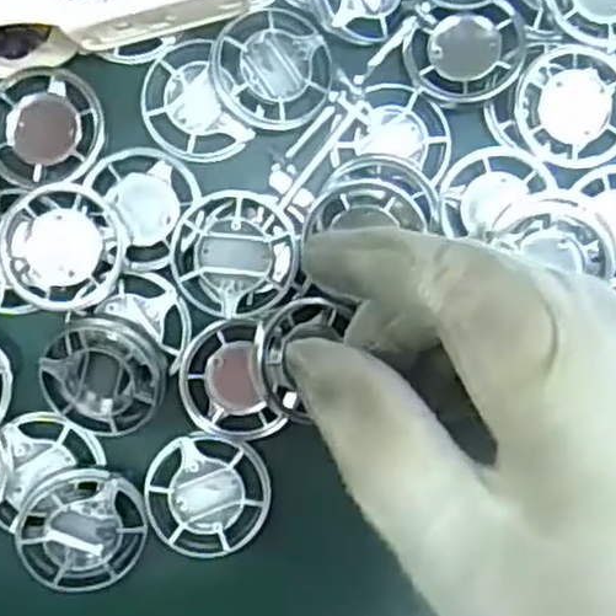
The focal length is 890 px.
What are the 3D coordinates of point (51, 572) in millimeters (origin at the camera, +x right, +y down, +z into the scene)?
(-79, 81, 281)

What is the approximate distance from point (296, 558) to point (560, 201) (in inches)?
5.56

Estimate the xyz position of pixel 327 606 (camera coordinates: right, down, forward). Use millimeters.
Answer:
(6, 95, 292)

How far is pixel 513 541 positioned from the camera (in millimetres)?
184

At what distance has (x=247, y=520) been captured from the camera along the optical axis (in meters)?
0.289

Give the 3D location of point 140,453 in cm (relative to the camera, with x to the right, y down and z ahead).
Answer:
(-5.4, 4.7, 29.3)

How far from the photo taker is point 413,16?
0.913 ft

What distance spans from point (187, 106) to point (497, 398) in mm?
153

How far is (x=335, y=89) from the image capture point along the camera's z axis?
28.1cm

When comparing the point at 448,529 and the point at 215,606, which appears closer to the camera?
the point at 448,529

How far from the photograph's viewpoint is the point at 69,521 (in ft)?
0.927

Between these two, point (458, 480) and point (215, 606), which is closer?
point (458, 480)

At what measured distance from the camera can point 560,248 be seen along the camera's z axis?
0.270 m

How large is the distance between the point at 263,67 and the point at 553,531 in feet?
0.556

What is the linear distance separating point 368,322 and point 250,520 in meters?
0.098

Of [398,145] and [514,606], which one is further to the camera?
[398,145]

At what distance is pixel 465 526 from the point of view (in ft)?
0.619

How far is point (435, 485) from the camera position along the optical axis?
19.1 cm

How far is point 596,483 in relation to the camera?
0.173 m

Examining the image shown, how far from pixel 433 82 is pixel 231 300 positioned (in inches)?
3.74
